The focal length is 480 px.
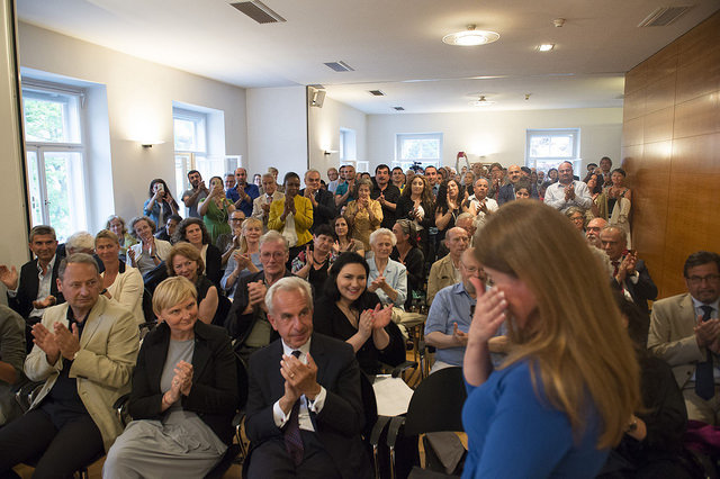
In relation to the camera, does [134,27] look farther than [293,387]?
Yes

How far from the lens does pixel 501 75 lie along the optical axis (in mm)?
8922

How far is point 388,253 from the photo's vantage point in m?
4.08

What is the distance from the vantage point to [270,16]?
5219mm

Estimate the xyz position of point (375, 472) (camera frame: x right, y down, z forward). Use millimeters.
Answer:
(68, 1046, 2135)

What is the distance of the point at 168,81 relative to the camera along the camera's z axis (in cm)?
772

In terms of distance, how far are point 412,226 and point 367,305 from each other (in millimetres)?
2005

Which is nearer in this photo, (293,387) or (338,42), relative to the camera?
(293,387)

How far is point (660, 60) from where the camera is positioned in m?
6.87

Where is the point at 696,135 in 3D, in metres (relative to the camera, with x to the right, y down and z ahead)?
(3.96, -1.22, 5.59)

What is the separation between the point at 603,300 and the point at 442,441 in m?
1.63

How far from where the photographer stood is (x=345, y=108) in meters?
13.3

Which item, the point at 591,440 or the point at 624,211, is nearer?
the point at 591,440

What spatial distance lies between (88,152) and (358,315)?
5592mm

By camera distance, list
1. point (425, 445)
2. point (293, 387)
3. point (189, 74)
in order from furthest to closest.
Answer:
point (189, 74) → point (425, 445) → point (293, 387)

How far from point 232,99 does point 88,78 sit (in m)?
3.56

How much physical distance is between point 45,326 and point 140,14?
4002mm

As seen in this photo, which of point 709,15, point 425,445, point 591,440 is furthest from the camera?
point 709,15

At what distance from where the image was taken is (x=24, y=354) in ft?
9.26

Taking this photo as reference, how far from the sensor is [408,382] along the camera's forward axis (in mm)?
3961

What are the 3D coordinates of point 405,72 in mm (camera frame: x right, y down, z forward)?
(809, -2967, 8461)

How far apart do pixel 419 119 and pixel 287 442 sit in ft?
48.6

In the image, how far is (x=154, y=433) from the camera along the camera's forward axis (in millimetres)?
2191
